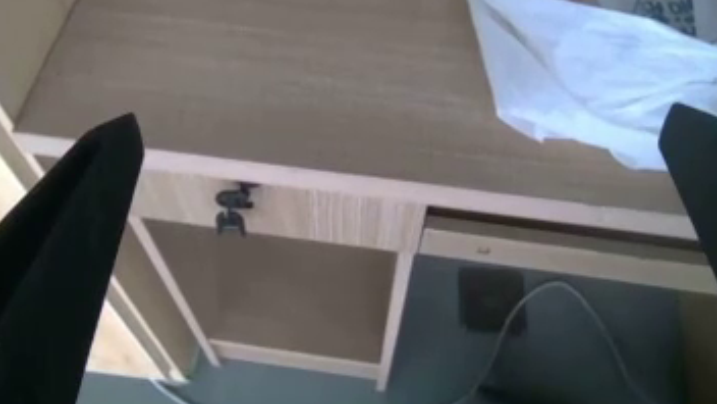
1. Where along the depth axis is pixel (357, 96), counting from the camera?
Looks like 515 mm.
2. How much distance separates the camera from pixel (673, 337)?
The camera is 1150 mm from pixel (673, 337).
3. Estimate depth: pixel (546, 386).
Somewhere near 1102 mm.
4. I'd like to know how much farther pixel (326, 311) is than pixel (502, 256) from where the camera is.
About 439 mm.
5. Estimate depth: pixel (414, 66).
I'd estimate 532 mm.
